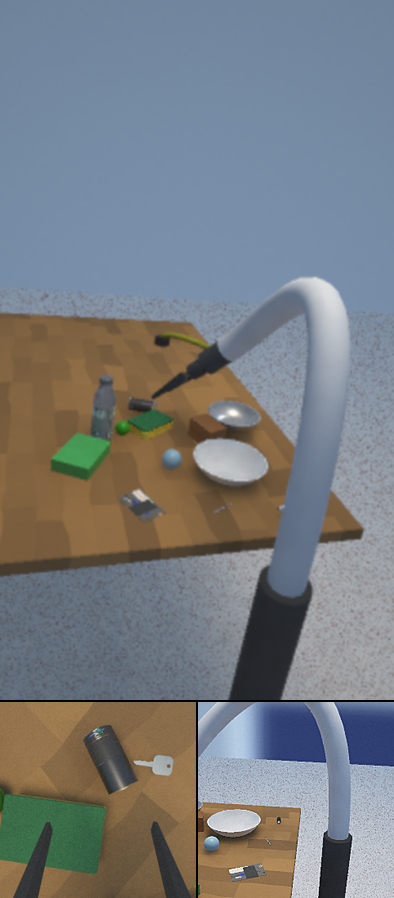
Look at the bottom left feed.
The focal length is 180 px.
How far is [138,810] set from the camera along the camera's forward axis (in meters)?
0.196

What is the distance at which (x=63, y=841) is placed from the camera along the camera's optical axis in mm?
172

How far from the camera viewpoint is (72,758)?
7.87 inches

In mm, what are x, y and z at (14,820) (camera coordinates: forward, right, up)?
(175, -82, -20)

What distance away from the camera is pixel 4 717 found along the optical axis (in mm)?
204

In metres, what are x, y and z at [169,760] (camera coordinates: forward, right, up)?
(0.191, 0.077, 0.043)

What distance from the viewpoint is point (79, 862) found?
0.563 feet

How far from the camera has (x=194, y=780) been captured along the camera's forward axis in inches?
7.58

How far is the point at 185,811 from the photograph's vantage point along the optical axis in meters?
0.193

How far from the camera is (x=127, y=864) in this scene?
0.197m

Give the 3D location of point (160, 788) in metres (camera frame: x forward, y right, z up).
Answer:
(0.195, 0.069, 0.012)

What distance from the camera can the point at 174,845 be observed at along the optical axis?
7.63 inches
